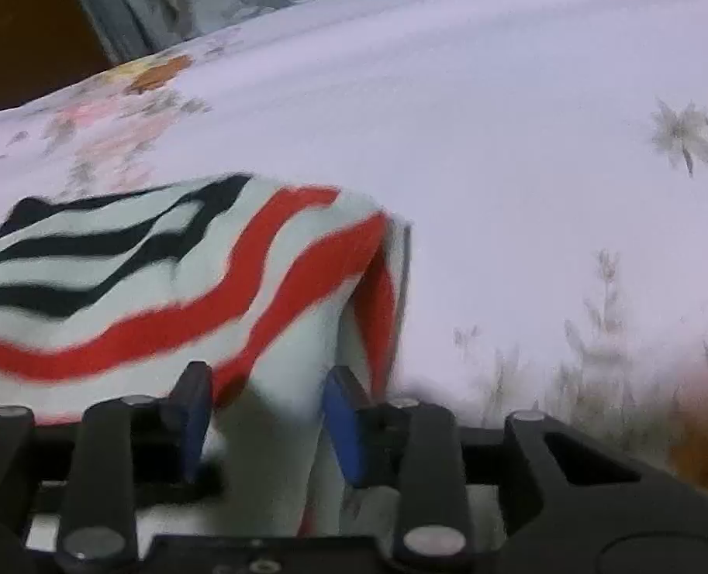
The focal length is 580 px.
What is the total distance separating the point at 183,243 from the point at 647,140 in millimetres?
209

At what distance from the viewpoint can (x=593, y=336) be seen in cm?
18.8

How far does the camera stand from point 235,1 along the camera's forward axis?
100.2cm

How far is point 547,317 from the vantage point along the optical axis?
19.7 cm

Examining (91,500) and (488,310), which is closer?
(91,500)

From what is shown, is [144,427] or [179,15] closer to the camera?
[144,427]

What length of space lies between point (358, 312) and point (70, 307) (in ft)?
0.43

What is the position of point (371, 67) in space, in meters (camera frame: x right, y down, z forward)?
(0.013, -0.131, 0.329)

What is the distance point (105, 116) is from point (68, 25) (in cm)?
161.1

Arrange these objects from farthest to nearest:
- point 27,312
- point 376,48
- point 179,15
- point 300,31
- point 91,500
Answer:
point 179,15 → point 300,31 → point 376,48 → point 27,312 → point 91,500

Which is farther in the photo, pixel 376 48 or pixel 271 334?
pixel 376 48

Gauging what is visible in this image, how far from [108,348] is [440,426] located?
0.557ft

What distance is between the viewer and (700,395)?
6.46 inches

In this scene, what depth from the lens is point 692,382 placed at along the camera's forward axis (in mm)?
166

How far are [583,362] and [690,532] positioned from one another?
132mm

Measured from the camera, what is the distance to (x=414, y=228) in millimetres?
242

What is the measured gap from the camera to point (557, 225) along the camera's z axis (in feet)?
0.72

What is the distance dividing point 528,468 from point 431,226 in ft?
0.56

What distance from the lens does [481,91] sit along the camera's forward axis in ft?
0.93

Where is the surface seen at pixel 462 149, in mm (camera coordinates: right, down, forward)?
(52, -63, 262)

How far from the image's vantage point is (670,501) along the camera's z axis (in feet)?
0.21

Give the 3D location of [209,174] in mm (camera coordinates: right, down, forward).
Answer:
(-82, -64, 317)

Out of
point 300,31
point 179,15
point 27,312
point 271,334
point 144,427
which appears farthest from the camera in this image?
point 179,15
